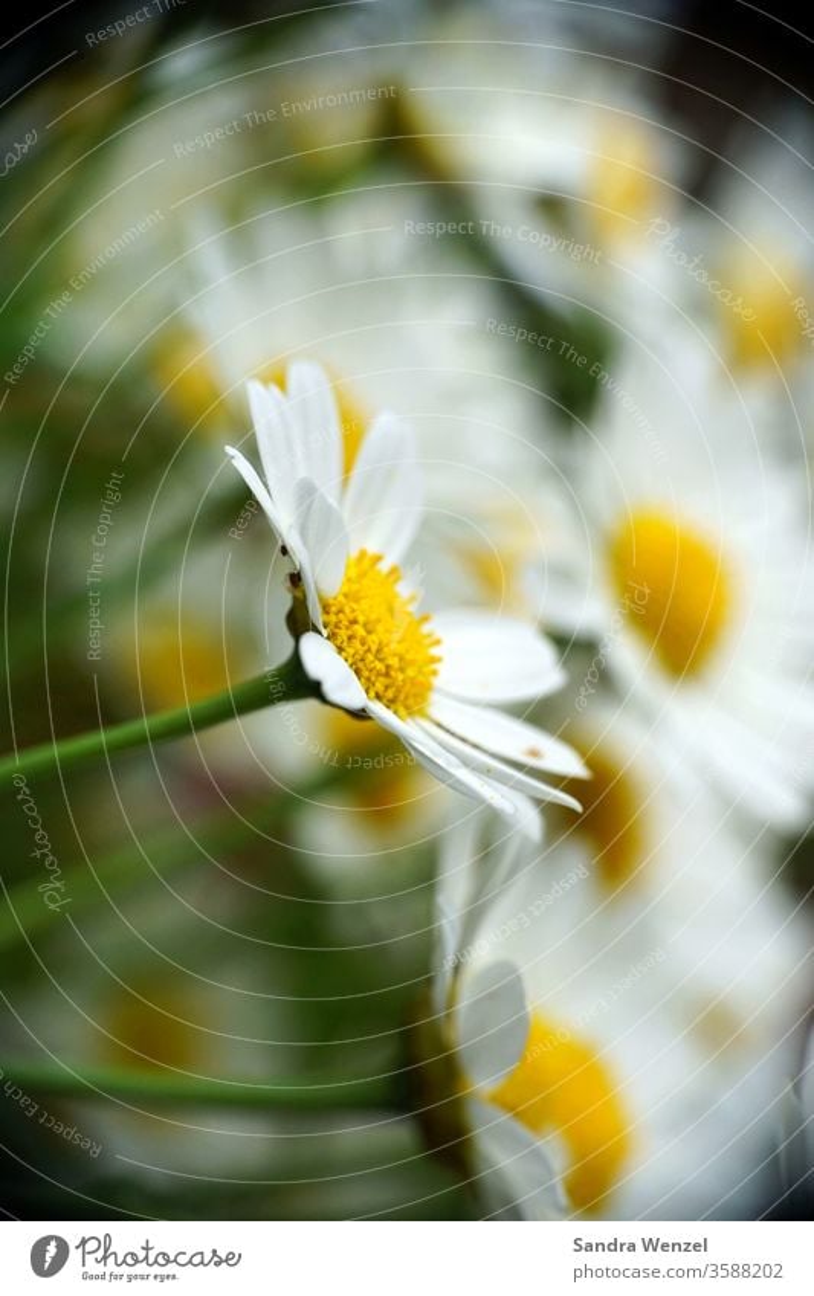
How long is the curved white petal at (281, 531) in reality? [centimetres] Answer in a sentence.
The longest measurement of the curved white petal at (281, 531) is around 1.3 cm.
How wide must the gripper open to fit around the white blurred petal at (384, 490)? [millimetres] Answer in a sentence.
The real-world width of the white blurred petal at (384, 490) is close to 6 mm.
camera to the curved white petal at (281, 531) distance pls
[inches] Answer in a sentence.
From the viewpoint of this photo, the curved white petal at (281, 531) is 5.3 in away.
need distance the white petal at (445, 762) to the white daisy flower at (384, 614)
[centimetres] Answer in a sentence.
The real-world distance between the white petal at (445, 762) and the white daisy flower at (384, 614) is approximately 1.5 cm.
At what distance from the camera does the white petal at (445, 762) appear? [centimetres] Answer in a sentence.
The z-distance from the camera to the white petal at (445, 762) is 14.0 cm.
